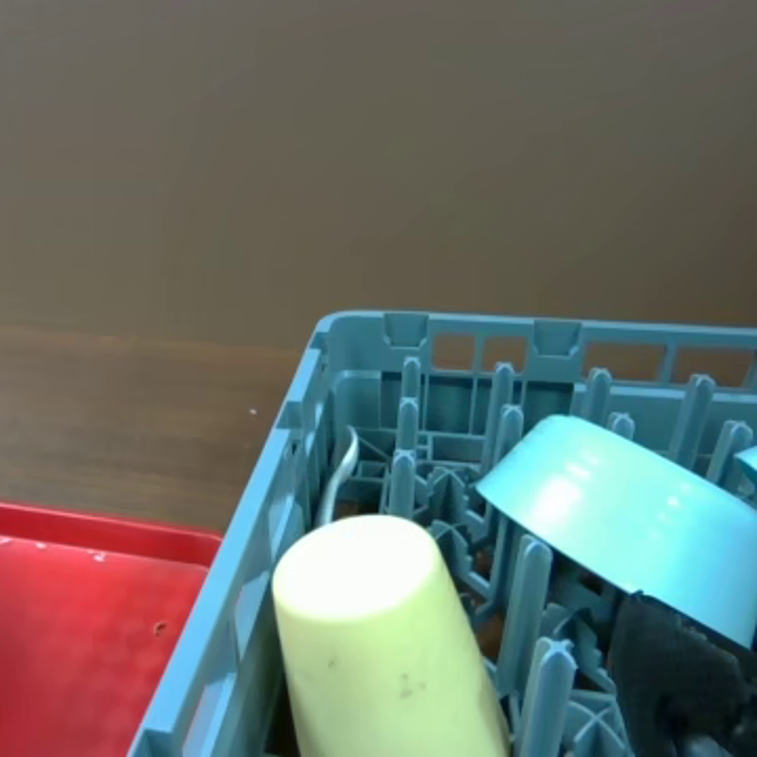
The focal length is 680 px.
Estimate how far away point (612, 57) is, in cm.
50.2
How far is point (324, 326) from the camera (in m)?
0.432
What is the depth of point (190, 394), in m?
0.581
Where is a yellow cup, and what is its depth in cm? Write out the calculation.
Location: (385, 671)
Edges: (285, 662), (470, 628)
Size in pixels = sqrt((470 - 285)^2 + (662 - 628)^2) = 188 px
Physical size: about 6.2 cm
Depth = focal length * physical size / size in pixels = 680 * 6.2 / 188 = 22.4 cm
